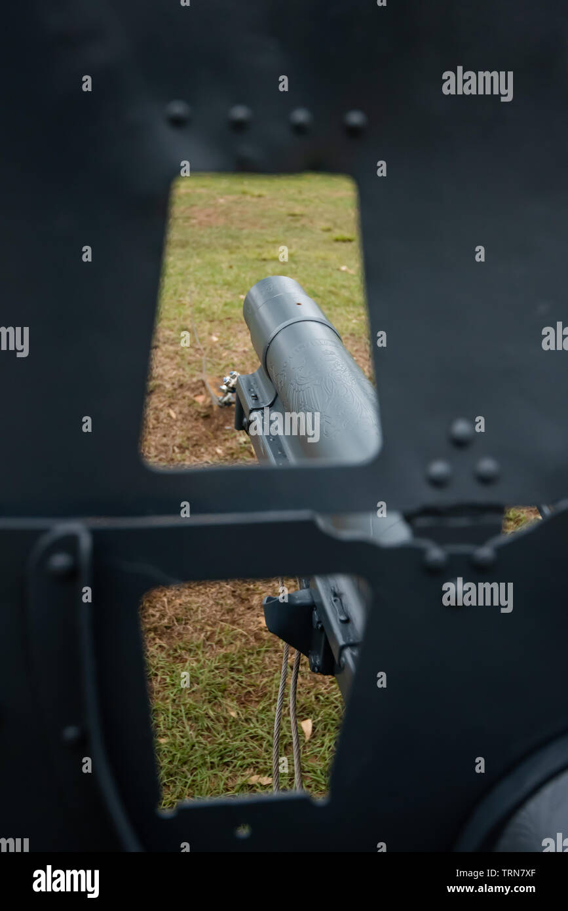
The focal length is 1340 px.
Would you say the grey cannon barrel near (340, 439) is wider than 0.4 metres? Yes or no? no
